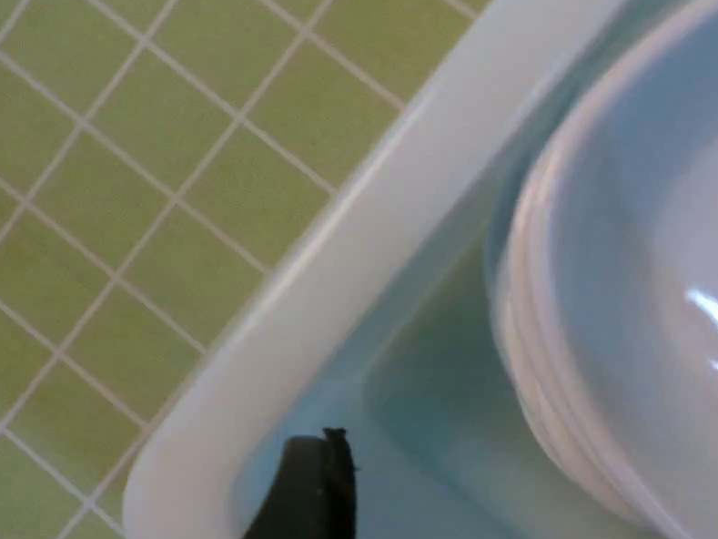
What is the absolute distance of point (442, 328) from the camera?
11.88 inches

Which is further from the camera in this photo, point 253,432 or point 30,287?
point 30,287

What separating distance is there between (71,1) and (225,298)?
128 mm

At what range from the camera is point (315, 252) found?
6.30 inches

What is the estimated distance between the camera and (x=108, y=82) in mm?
309

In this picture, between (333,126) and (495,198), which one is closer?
(495,198)

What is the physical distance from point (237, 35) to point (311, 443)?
22.6cm

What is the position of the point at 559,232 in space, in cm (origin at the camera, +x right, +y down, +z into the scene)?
(3.8, -0.7, 16.1)

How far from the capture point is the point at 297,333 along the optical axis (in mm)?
161

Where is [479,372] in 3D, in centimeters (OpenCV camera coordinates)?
(4.3, 3.7, 30.0)

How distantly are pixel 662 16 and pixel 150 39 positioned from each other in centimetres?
20.2

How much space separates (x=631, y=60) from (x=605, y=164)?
20 millimetres

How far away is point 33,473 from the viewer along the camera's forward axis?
30.7 cm

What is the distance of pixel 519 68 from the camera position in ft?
0.513

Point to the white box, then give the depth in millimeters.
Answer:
(328, 279), 160 millimeters

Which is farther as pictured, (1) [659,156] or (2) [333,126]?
(2) [333,126]

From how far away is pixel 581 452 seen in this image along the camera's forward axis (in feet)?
0.568

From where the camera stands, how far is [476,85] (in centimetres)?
15.7
